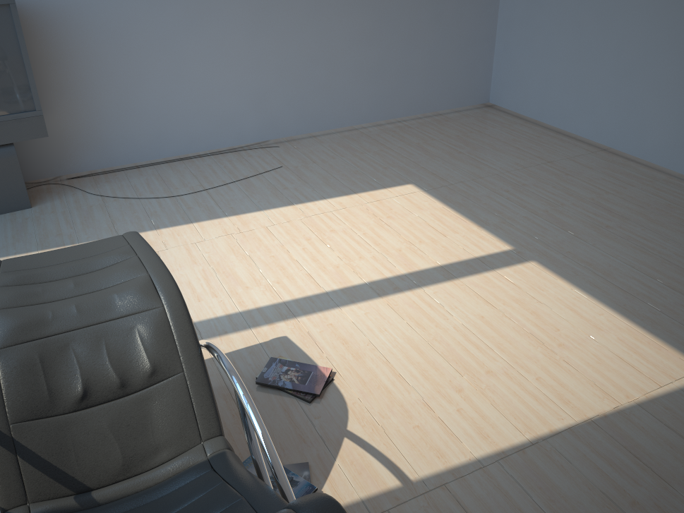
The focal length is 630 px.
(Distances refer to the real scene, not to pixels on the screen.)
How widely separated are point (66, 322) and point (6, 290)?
1.02ft

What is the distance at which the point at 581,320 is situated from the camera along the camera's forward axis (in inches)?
130

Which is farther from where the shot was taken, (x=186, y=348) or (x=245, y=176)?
(x=245, y=176)

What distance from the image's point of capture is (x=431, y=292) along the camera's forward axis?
356 cm

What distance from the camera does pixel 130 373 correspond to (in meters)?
2.13

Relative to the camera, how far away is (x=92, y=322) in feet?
7.24

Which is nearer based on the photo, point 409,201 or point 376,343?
point 376,343

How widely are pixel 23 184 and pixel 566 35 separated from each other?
4713 mm

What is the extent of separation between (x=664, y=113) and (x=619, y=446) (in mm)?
3378

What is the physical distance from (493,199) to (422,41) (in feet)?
7.27

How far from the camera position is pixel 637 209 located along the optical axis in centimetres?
448

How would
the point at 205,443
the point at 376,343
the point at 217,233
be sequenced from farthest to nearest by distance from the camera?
the point at 217,233, the point at 376,343, the point at 205,443

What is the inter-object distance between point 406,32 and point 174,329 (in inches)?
182

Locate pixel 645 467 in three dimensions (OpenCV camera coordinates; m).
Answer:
(1.18, 0.82, 2.45)

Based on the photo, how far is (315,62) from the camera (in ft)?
18.6

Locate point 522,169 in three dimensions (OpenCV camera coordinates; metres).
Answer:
(1.49, -0.72, 5.19)

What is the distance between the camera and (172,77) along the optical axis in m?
5.15

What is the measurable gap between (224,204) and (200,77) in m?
1.31

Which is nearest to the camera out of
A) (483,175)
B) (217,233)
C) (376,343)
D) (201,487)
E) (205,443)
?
(201,487)

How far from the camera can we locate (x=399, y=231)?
4225 mm

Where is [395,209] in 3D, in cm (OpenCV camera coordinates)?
(39, -34, 453)

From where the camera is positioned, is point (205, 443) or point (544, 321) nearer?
point (205, 443)

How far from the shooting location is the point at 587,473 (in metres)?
2.42
